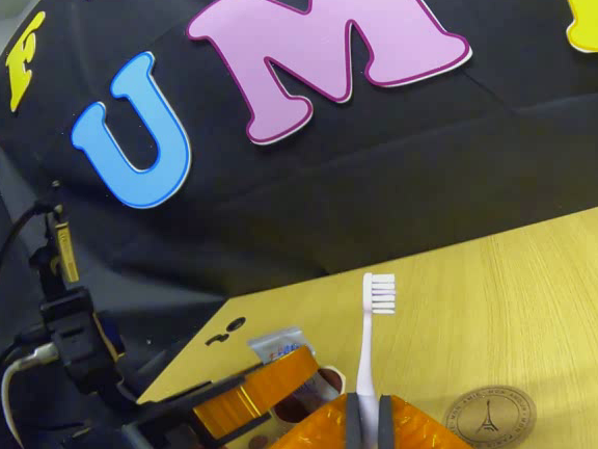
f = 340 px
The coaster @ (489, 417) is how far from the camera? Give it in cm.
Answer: 21.6
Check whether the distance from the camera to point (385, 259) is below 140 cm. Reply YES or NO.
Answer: YES
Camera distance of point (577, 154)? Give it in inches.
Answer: 14.7
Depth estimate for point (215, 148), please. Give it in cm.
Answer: 56.9
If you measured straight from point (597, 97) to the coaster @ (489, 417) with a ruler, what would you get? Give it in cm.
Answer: 51.0
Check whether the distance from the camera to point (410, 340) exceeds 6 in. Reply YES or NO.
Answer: YES
